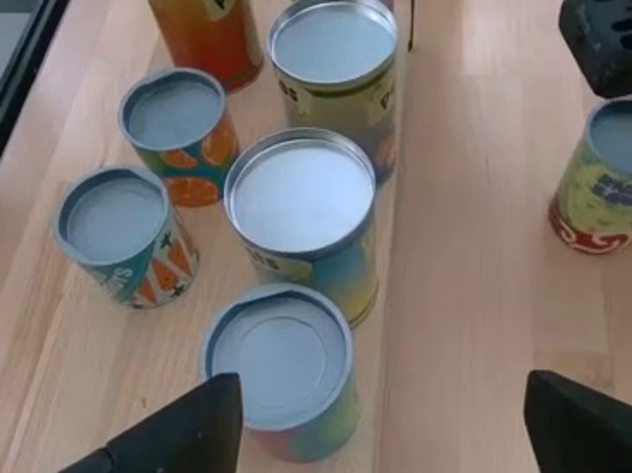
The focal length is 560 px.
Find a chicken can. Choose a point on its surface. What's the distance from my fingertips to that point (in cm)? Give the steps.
Where the fingertips would meet: pixel (394, 403), depth ≈ 10.9 cm
Chicken can: pixel (333, 35), depth ≈ 29.0 cm
Forward = object depth − fingertip depth = 29.0 − 10.9 = 18.1 cm
Right of the fingertips ≈ -1.4 cm
Down from the fingertips ≈ -16.2 cm
Distance = √(forward² + right² + down²) = √(18.1² + (-1.4)² + (-16.2)²) = 24.3 cm
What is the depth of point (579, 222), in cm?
36.3
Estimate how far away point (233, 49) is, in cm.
37.7
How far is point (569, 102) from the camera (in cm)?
44.0
